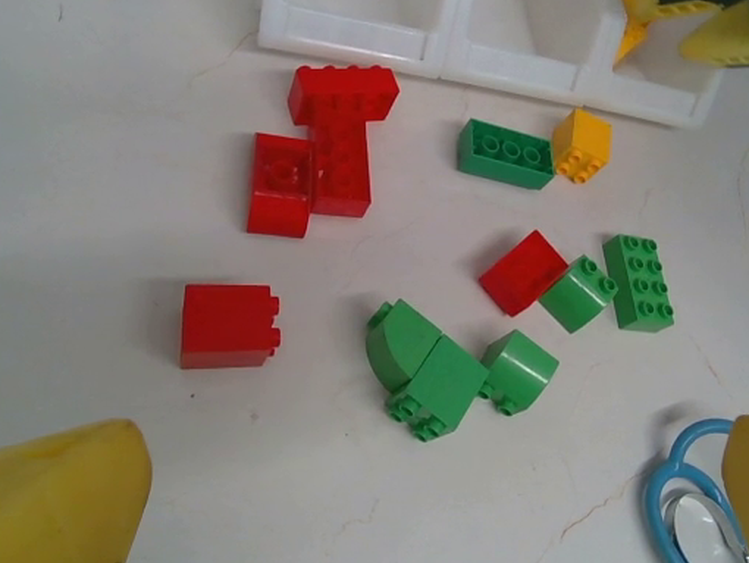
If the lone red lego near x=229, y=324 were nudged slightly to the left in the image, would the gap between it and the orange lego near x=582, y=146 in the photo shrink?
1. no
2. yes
1.
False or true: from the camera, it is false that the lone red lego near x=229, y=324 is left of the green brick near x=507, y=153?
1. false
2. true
1.
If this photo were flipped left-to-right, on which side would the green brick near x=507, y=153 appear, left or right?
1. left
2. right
1.
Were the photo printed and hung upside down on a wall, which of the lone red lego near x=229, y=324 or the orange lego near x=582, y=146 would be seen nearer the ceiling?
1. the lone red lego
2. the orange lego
1.
